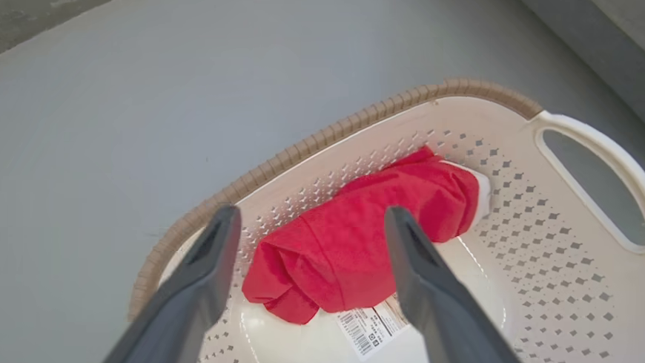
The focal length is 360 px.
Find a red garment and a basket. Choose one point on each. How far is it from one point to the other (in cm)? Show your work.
Red garment: pixel (361, 238), depth ≈ 27.2 cm
Basket: pixel (568, 276), depth ≈ 26.5 cm
Gap across the image ≈ 15.8 cm
Depth gap = 27.2 − 26.5 = 0.7 cm
Distance = √(gap across the image² + depth gap²) = √(15.8² + 0.7²) = 15.8 cm
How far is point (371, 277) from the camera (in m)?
0.278
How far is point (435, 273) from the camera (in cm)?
8.2
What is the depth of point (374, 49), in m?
0.430
